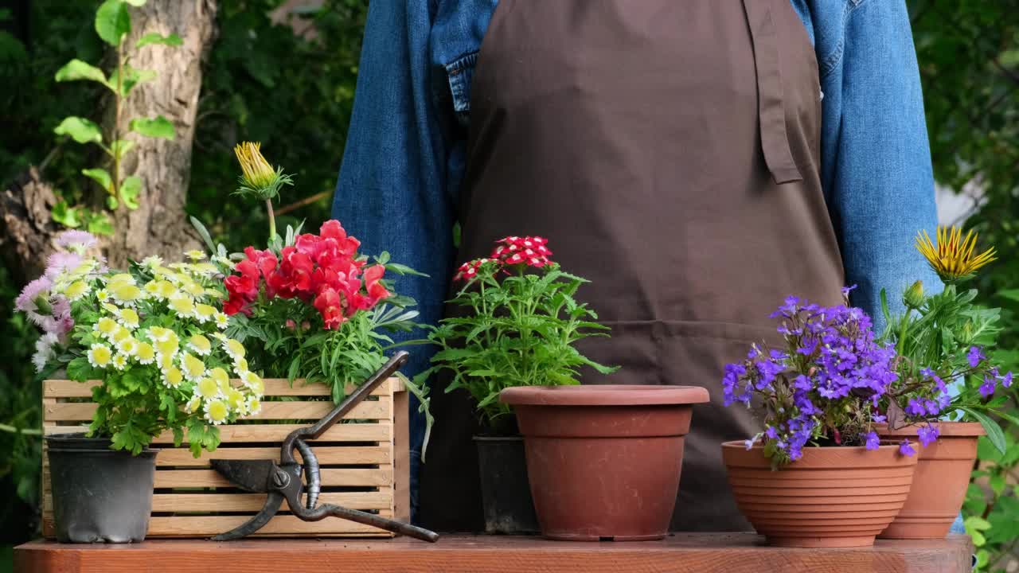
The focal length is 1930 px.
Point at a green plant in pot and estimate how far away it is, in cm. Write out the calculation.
Position in the image: (945, 383)
Edges: (932, 536), (954, 228)
Size in the image = √((954 − 932)² + (536 − 228)²) = 309 px
Physical size ≈ 24.9 cm
Distance = focal length × physical size ÷ size in the image = 1930 × 24.9 ÷ 309 = 155.5 cm
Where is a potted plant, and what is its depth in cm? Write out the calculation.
Position in the image: (133, 377)
Edges: (117, 539), (148, 258)
Size in the image = √((148 − 117)² + (539 − 258)²) = 283 px
Physical size ≈ 22.6 cm
Distance = focal length × physical size ÷ size in the image = 1930 × 22.6 ÷ 283 = 154.1 cm
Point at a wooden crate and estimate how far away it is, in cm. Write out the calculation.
Position in the image: (226, 507)
Edges: (43, 461), (407, 461)
Size in the image = 407 − 43 = 364 px
Physical size ≈ 29.9 cm
Distance = focal length × physical size ÷ size in the image = 1930 × 29.9 ÷ 364 = 158.5 cm
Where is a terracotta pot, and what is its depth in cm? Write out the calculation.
Position in the image: (603, 456)
Edges: (526, 452), (681, 460)
Size in the image = √((681 − 526)² + (460 − 452)²) = 155 px
Physical size ≈ 12.3 cm
Distance = focal length × physical size ÷ size in the image = 1930 × 12.3 ÷ 155 = 153.2 cm
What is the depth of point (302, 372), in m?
1.613
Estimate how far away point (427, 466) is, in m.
1.945
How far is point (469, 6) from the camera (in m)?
1.920
